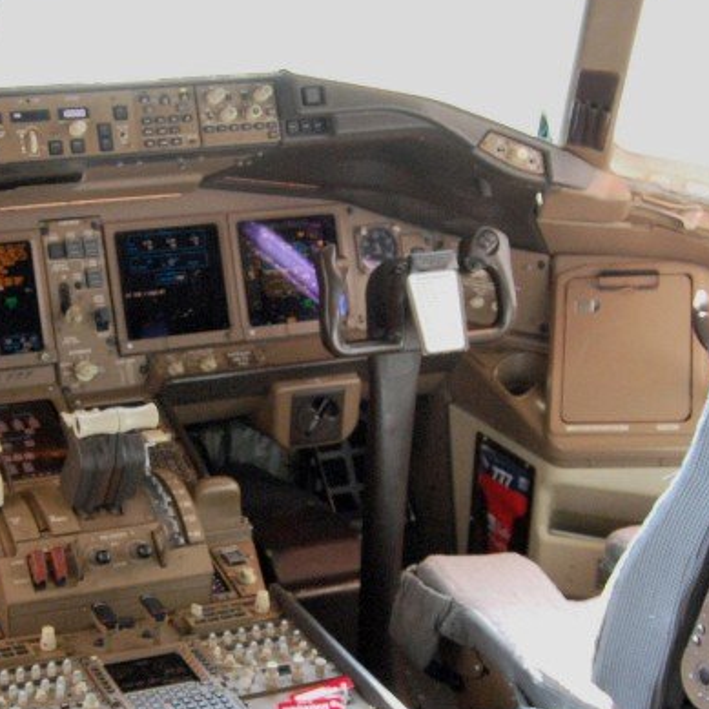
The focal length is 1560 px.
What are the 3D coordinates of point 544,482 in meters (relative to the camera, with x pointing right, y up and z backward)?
(0.45, -0.30, -3.68)

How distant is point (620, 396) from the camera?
3690 mm

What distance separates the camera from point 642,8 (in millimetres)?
3655

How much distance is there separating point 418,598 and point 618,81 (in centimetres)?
145

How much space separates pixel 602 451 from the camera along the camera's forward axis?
3.64 meters

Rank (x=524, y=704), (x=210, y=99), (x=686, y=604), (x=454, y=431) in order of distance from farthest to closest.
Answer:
(x=454, y=431)
(x=210, y=99)
(x=524, y=704)
(x=686, y=604)

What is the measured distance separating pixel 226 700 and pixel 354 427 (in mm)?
1192

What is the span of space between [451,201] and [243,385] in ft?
2.26

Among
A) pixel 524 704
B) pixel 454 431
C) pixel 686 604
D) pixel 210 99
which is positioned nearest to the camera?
pixel 686 604

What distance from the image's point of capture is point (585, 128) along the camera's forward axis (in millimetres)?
3778

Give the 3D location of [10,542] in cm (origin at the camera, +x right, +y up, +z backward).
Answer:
(-70, -38, -312)

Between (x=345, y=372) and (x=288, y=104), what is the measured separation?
2.27ft

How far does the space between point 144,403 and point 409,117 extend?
864 millimetres

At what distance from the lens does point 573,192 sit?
364 cm

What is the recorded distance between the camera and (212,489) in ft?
11.0

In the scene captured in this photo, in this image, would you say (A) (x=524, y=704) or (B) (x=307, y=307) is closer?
(A) (x=524, y=704)

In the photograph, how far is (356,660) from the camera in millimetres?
3052

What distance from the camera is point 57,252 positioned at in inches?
140

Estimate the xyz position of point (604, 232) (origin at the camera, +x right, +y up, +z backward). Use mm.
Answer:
(597, 291, -3762)

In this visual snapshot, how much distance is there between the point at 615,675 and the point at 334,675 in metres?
0.71

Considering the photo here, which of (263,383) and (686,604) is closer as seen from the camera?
(686,604)

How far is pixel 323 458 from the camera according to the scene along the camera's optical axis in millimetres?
4082

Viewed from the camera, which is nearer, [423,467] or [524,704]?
[524,704]
